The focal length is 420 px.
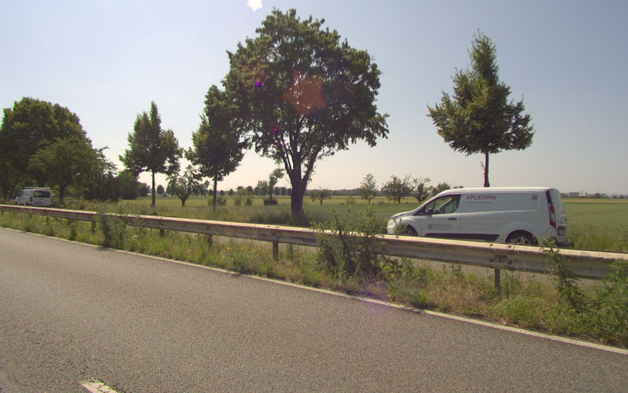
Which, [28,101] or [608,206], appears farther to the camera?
[28,101]

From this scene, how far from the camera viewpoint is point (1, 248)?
1007 centimetres

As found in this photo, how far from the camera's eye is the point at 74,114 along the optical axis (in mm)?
58643

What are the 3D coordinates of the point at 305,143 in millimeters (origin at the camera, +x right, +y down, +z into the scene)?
(-634, -3499, 28039)

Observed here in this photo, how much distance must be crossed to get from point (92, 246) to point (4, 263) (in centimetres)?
243

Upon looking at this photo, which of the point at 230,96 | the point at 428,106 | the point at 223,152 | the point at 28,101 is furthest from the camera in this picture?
the point at 28,101

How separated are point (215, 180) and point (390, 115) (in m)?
14.6

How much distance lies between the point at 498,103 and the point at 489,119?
0.89 metres

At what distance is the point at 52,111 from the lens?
178 ft

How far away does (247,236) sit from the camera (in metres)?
8.19

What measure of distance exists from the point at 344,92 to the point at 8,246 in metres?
15.4

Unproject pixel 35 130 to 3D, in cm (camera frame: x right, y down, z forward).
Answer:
(-3639, -833, 5190)

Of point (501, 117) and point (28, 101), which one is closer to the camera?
point (501, 117)

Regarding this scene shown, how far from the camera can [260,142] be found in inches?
1138

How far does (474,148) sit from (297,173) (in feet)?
32.0

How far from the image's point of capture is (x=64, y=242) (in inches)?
438

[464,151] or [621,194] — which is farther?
[464,151]

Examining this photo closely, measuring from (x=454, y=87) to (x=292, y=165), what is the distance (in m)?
9.96

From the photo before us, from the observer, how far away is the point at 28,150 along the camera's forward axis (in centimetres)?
5184

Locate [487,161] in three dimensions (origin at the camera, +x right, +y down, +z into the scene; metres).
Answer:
(8.19, -1.63, 20.19)

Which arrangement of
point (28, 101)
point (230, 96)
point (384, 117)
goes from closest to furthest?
point (230, 96)
point (384, 117)
point (28, 101)

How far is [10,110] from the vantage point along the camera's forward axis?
52.9 meters

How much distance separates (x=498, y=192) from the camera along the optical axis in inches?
441
